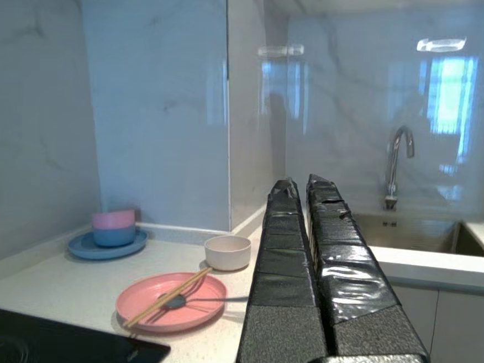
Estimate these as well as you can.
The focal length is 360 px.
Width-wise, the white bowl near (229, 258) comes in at 4.1 in.
